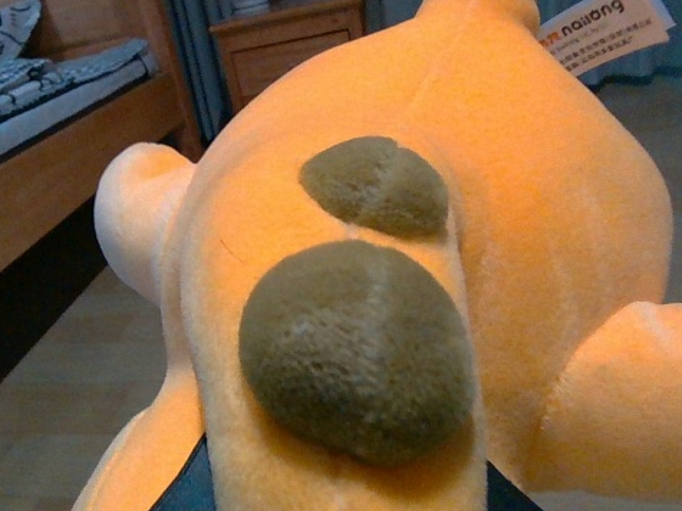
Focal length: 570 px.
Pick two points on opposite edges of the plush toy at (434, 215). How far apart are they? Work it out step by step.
Actual span ≈ 15.1 cm
Edges: (96, 215), (671, 215)
Span in the image = 671 - 96 = 575 px
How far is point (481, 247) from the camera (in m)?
0.10
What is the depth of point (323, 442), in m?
0.06
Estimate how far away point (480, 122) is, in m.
0.12
